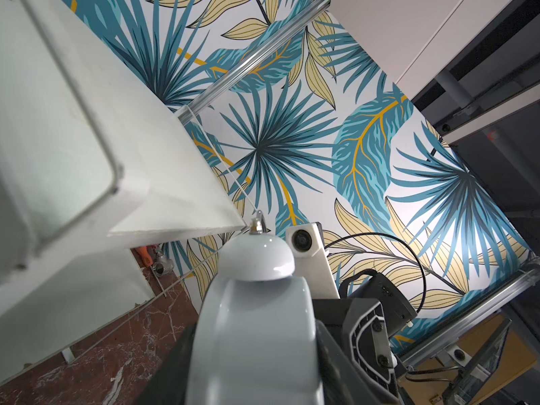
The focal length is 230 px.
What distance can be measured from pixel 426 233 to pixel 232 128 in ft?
2.33

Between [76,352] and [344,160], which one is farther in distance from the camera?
[344,160]

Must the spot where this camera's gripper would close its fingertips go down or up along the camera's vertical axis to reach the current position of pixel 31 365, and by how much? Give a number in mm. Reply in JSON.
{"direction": "down", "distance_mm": 69}

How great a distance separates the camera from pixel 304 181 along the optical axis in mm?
774

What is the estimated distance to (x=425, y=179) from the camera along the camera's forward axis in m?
0.75

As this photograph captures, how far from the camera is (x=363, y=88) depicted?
0.79 metres

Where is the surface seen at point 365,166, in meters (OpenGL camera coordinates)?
(0.308, 0.110, -0.765)

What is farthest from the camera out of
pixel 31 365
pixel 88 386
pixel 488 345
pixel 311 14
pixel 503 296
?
pixel 311 14

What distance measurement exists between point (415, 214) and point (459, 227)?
0.13 m

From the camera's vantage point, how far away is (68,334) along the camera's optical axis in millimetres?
198

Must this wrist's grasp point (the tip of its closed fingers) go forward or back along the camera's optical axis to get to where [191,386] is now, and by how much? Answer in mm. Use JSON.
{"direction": "back", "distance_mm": 27}

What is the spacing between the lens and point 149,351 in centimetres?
46.8

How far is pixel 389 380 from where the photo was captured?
0.17m

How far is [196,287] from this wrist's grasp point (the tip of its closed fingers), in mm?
752

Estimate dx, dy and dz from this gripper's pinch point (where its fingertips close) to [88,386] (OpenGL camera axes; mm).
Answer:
(-274, -217, -234)

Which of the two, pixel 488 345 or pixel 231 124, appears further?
pixel 231 124

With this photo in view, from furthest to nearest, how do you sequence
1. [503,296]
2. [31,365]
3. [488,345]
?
[503,296], [488,345], [31,365]

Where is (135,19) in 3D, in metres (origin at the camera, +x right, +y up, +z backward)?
(-0.298, 0.380, -0.477)

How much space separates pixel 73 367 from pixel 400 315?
467 millimetres

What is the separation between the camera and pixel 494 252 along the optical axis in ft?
2.41

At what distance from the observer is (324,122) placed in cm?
78.6

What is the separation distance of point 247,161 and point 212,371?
74.9 centimetres

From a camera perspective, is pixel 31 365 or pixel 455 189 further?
pixel 455 189

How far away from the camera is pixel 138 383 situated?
1.334 feet

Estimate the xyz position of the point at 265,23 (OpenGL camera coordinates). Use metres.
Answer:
(-0.017, 0.553, -0.745)

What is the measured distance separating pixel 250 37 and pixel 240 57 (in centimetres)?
6.7

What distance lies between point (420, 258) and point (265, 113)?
66.6 cm
